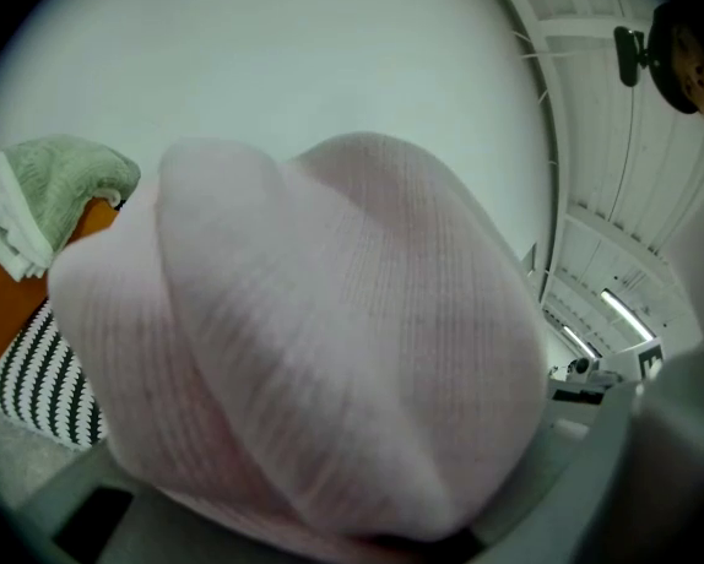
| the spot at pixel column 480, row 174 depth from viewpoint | 90 centimeters |
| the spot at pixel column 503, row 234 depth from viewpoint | 136 centimeters |
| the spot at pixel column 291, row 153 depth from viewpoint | 57 centimeters |
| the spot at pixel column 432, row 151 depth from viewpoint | 73 centimeters |
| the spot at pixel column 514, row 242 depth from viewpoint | 152 centimeters |
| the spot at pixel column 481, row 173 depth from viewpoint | 90 centimeters |
